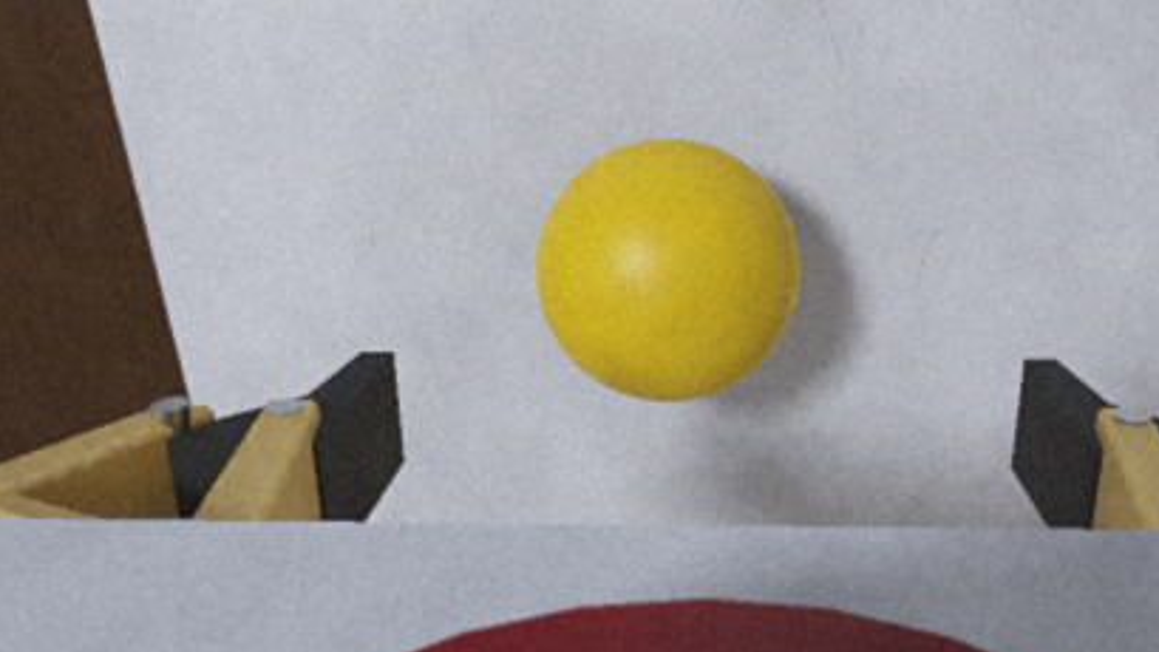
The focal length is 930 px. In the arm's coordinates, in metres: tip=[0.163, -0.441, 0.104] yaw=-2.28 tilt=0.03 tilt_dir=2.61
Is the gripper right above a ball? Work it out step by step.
Ball: at (667, 270)
Where the gripper would land: (709, 292)
Error right in the picture ≈ -0.009 m
Error up in the picture ≈ 0.004 m
Picture right, in the arm's axes = (cos(yaw), sin(yaw)) = (cos(-2.28), sin(-2.28)) = (-0.651, -0.759)
Picture up, in the arm's axes = (-sin(yaw), cos(yaw)) = (0.759, -0.651)
Move = error right · picture right + error up · picture up = -0.009 · (-0.651, -0.759) + 0.004 · (0.759, -0.651) = (0.009, 0.004) m
Target = tip + move = (0.163, -0.441) + (0.009, 0.004) = (0.172, -0.437) m
Length of the move = √(0.009² + 0.004²) = 0.010 m
Lined up (within 0.02 m)? 0.010 < 0.02, so yes
